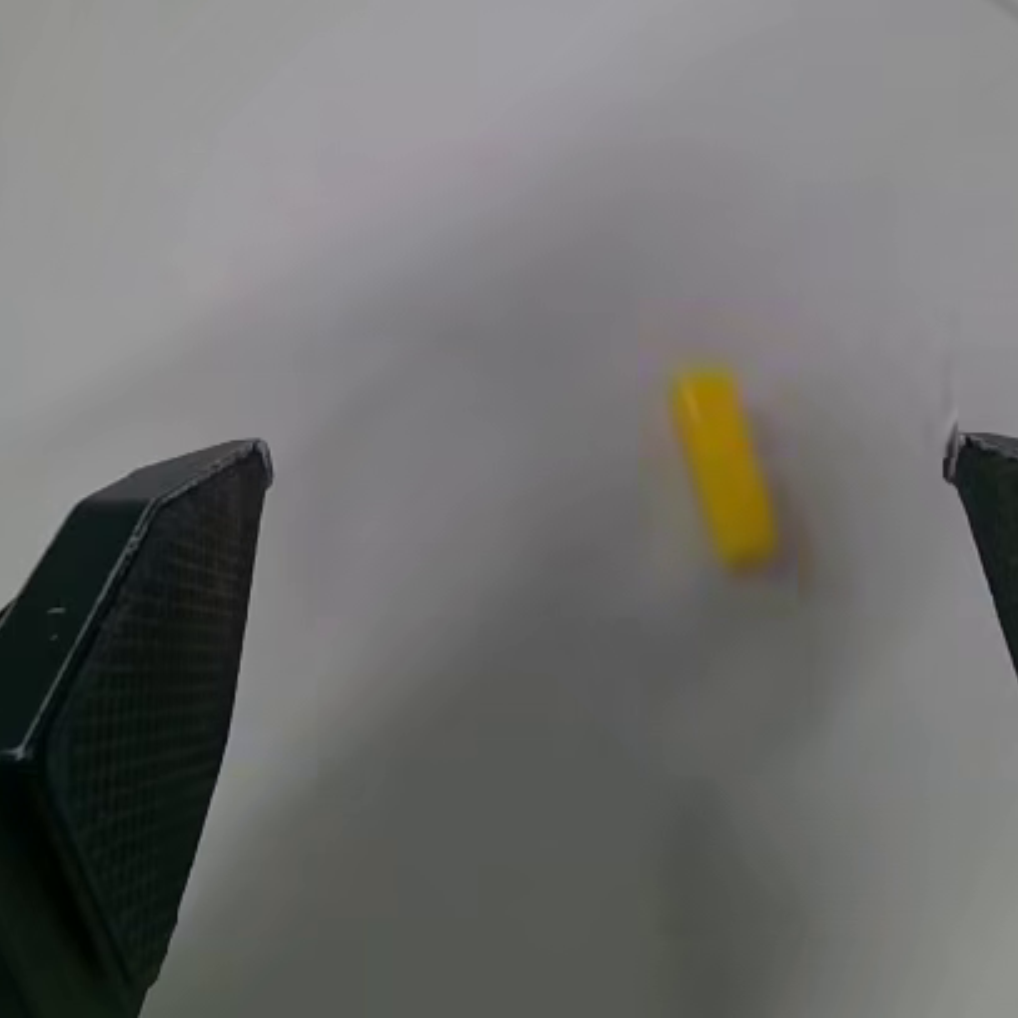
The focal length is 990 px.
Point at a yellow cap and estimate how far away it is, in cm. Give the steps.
Pixel: (709, 416)
Edge pixels: (694, 367), (754, 564)
Apparent span = √((754 - 694)² + (564 - 367)²) = 206 px
True span ≈ 3.8 cm
Depth = focal length × true span / apparent span = 990 × 3.8 / 206 = 18.3 cm
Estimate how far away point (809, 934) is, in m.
0.13
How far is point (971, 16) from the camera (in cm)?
26.1
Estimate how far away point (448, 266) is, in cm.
19.2
